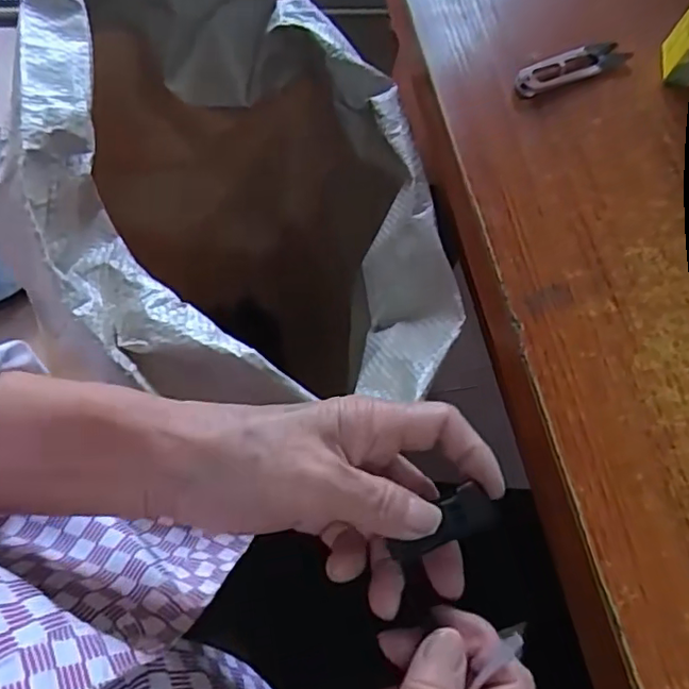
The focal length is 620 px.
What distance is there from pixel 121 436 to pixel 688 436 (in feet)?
0.964

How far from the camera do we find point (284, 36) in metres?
0.481

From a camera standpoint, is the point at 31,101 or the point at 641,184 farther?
the point at 641,184

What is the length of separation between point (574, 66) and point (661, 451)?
27.3 centimetres

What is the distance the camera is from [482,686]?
0.810ft

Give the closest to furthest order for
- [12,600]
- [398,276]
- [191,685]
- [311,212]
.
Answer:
1. [12,600]
2. [191,685]
3. [398,276]
4. [311,212]

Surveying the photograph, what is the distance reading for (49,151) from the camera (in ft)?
1.181

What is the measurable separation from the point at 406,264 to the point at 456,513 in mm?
214

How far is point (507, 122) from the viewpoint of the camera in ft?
1.331

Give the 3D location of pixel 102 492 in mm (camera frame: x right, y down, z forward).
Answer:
(-104, 64, 265)

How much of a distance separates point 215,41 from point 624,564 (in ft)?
1.549

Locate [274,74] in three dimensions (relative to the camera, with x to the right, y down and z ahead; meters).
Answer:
(-0.057, -0.222, 0.509)

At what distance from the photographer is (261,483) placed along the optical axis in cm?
24.0

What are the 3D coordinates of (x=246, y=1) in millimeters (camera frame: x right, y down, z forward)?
(-76, -266, 479)

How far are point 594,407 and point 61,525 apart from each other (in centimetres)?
29.0

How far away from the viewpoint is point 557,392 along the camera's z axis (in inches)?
13.41

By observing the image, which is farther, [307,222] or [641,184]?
[307,222]

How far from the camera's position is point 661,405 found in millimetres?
345

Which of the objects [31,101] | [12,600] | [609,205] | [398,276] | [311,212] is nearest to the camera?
[12,600]

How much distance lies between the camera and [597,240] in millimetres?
382

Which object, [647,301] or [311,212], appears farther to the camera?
[311,212]

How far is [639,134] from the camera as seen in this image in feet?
1.361

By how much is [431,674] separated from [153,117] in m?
0.531
